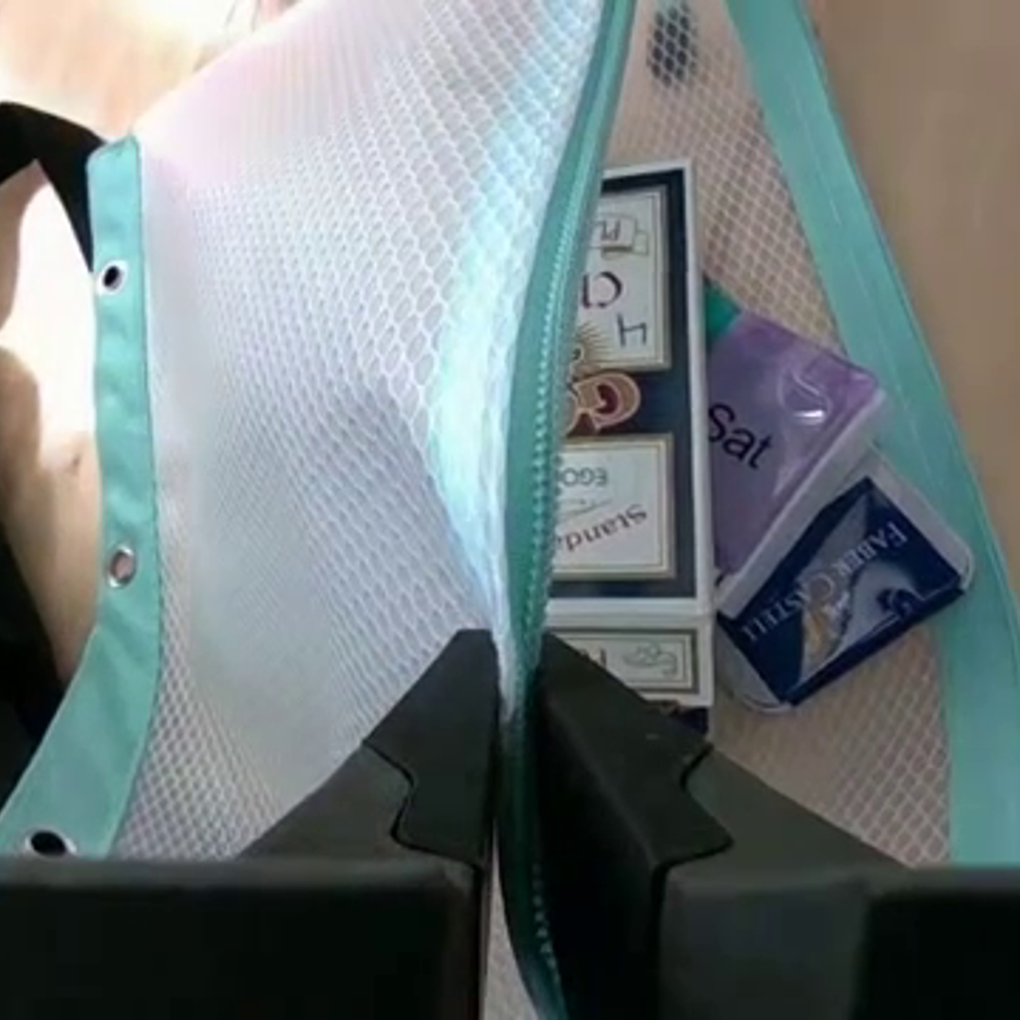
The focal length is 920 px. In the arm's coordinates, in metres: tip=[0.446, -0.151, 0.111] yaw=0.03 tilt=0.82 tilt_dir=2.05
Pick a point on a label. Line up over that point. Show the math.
Label: pixel (624, 548)
Going straight down, the gripper lands at: (687, 768)
Offset right in the picture ≈ 0.001 m
Offset up in the picture ≈ 0.036 m
Picture right, in the arm's axes = (cos(yaw), sin(yaw)) = (cos(0.03), sin(0.03)) = (1.000, 0.030)
Picture up, in the arm's axes = (-sin(yaw), cos(yaw)) = (-0.030, 1.000)
Move = offset right × picture right + offset up × picture up = 0.001 × (1.000, 0.030) + 0.036 × (-0.030, 1.000) = (0.000, 0.036) m
Target = tip + move = (0.446, -0.151) + (0.000, 0.036) = (0.446, -0.115) m
Length of the move = √(0.000² + 0.036²) = 0.036 m
Lined up before the move (within 0.02 m)? 0.036 ≥ 0.02, so no
